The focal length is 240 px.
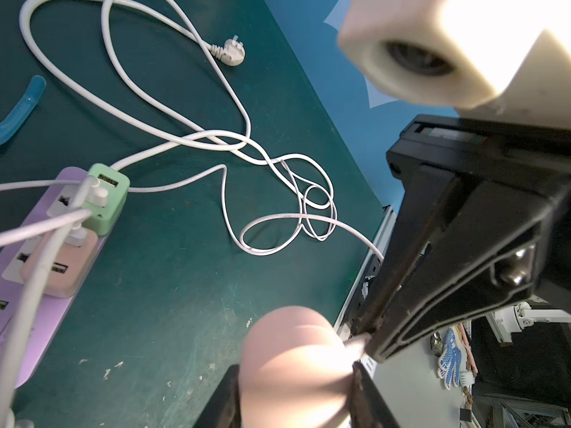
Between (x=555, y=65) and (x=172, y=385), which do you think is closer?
(x=555, y=65)

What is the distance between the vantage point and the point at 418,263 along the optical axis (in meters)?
0.100

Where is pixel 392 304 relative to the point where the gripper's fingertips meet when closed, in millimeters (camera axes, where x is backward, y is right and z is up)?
(-10, 44, 20)

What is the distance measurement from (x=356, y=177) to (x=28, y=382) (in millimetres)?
601

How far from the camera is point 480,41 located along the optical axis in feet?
0.151

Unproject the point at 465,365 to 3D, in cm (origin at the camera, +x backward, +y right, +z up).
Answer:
(-68.0, 54.9, -43.2)

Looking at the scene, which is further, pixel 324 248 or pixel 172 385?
pixel 324 248

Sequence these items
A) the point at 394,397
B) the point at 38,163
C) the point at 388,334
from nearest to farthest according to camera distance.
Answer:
the point at 388,334, the point at 38,163, the point at 394,397

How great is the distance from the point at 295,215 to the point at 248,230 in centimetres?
9.8

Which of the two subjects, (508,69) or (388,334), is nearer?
(508,69)

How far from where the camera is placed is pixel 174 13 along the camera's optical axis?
0.380 meters

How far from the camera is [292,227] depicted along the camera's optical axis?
1.320ft

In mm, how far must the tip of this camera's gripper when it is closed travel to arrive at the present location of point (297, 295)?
281

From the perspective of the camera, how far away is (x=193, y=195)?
0.307 m

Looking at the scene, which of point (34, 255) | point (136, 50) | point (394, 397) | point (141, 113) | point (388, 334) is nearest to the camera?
point (388, 334)

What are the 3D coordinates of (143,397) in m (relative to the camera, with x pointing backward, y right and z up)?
(-0.213, -0.130, -0.157)

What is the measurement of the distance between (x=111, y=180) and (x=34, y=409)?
167 millimetres

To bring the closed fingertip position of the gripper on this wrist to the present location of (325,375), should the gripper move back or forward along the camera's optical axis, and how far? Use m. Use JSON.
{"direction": "back", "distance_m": 0.017}

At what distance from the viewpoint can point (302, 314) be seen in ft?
0.286

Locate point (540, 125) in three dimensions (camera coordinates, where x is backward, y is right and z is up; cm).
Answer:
(-8.6, 9.2, 3.0)

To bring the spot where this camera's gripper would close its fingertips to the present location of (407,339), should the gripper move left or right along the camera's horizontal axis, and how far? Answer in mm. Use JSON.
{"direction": "right", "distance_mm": 53}

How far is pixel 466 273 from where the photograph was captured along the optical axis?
3.49 inches

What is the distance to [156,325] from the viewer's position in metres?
0.237

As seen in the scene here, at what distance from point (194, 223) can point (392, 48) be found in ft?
0.913

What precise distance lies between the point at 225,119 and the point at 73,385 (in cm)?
33.4

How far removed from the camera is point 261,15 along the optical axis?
54.1cm

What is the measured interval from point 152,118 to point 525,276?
0.360 meters
